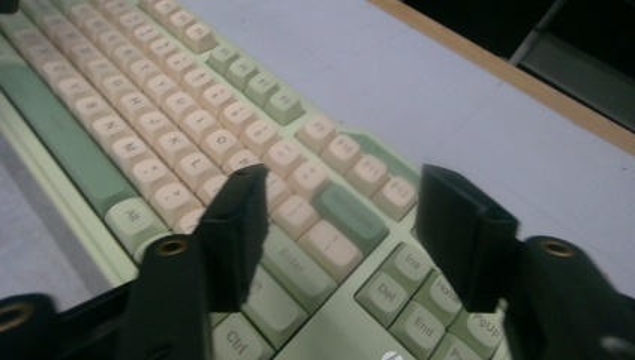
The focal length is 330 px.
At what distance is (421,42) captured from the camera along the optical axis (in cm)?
35.8

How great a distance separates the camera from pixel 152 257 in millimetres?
67

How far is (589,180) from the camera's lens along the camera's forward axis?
267 millimetres

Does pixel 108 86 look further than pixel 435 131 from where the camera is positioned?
No

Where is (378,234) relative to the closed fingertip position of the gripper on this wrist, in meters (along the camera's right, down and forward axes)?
(0.020, 0.017, 0.040)

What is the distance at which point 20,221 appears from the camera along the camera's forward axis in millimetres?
157

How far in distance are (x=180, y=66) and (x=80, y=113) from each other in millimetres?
61

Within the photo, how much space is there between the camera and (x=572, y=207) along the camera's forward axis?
24.3 cm

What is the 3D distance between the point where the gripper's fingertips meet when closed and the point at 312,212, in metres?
0.045

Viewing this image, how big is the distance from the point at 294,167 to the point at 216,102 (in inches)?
2.39

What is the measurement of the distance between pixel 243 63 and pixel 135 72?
0.064 meters

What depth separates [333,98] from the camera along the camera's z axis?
26.7 cm

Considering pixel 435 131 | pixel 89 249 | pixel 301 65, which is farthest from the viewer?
pixel 301 65

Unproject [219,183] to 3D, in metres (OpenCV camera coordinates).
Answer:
(-0.047, 0.001, 0.157)

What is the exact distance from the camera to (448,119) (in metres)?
0.281

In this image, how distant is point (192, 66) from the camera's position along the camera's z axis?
0.202m

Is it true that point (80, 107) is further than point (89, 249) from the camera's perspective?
Yes

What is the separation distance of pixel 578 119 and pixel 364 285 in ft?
1.114

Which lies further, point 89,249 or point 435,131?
point 435,131

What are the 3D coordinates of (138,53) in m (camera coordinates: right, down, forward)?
(-0.112, -0.080, 0.203)

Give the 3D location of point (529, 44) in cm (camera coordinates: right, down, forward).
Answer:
(89.2, -57.1, 134.7)

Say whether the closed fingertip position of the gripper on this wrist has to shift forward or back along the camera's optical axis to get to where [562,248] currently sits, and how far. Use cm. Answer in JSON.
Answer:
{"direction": "back", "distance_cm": 4.3}

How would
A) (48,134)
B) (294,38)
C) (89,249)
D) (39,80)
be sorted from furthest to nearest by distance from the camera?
(294,38) > (39,80) > (48,134) > (89,249)

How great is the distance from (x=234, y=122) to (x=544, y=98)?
0.350 metres

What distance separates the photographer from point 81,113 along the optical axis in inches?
6.58

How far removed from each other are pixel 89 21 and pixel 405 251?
0.245 meters

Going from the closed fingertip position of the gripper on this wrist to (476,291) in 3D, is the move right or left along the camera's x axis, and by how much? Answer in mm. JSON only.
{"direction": "right", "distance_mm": 30}
